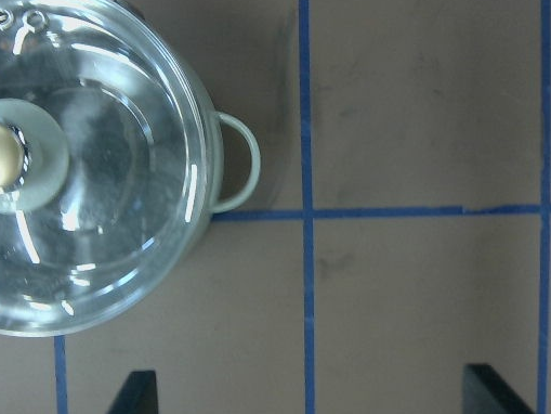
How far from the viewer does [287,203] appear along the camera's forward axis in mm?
488

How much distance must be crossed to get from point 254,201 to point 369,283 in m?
0.140

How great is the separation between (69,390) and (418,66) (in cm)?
46.6

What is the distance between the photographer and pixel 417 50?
477 millimetres

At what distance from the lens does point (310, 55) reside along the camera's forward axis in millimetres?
473

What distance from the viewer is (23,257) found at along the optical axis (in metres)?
0.378

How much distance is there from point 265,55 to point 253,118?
0.060m

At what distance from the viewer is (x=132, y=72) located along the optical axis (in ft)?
1.231

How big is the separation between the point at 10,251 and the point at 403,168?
1.152 ft

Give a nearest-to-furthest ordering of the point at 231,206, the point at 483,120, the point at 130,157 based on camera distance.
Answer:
the point at 130,157, the point at 231,206, the point at 483,120

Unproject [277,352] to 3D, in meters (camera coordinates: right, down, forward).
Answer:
(0.002, 0.145, 0.504)

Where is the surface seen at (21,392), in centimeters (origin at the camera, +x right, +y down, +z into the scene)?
(-25.1, 18.3, 49.7)

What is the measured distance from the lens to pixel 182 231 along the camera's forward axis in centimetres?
36.6

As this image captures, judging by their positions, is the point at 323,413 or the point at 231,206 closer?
the point at 231,206

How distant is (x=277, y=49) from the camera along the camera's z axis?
47.1cm

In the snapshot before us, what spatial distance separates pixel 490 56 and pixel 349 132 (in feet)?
0.513

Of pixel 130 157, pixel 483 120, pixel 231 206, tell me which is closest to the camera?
pixel 130 157

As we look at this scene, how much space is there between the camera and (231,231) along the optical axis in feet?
1.603

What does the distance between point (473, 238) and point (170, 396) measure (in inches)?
13.37

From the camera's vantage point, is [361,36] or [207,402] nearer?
[361,36]

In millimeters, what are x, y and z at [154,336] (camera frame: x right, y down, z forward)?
(-119, 127, 496)

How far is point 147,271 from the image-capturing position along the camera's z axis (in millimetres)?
364

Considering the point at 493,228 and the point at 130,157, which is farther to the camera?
the point at 493,228
